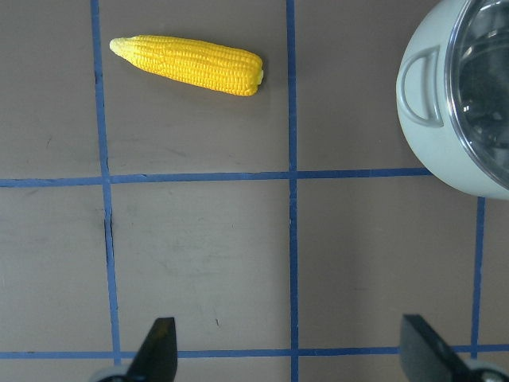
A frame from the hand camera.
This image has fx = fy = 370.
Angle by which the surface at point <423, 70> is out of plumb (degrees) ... 22
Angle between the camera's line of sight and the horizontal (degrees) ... 84
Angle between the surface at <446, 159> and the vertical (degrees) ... 5
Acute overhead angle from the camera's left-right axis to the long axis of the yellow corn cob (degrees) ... 12
